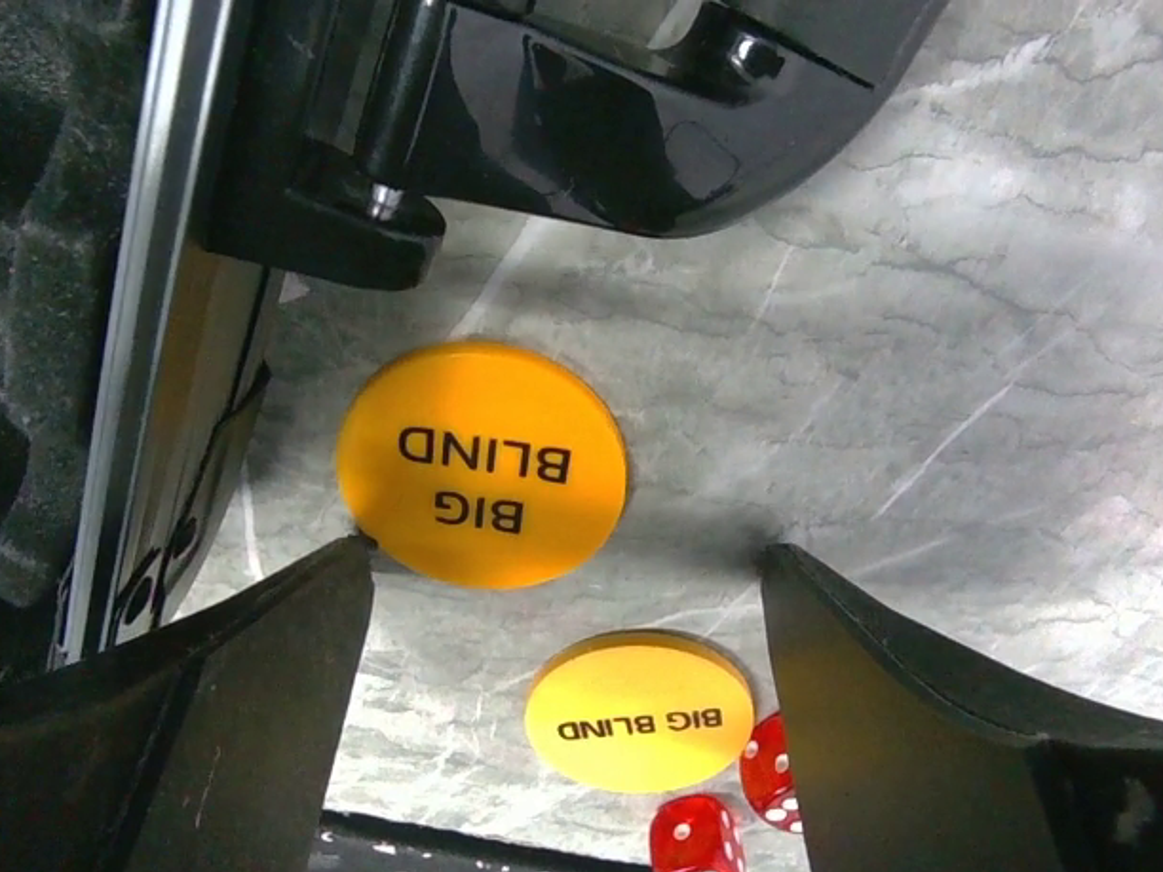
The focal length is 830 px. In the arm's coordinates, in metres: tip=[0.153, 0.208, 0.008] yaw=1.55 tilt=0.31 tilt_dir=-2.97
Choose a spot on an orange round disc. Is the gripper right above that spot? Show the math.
Orange round disc: at (479, 462)
Going straight down, the gripper lands at: (562, 555)
Gap right in the picture ≈ -0.013 m
Gap up in the picture ≈ 0.021 m
Picture right, in the arm's axes = (cos(yaw), sin(yaw)) = (cos(1.55), sin(1.55)) = (0.021, 1.000)
Picture up, in the arm's axes = (-sin(yaw), cos(yaw)) = (-1.000, 0.021)
Move = gap right * picture right + gap up * picture up = -0.013 * (0.021, 1.000) + 0.021 * (-1.000, 0.021) = (-0.021, -0.013) m
Goal = tip + move = (0.153, 0.208) + (-0.021, -0.013) = (0.132, 0.195) m
Length of the move = sqrt((-0.021)^2 + (-0.013)^2) = 0.025 m
Lined up (within 0.02 m)? 0.025 >= 0.02, so no
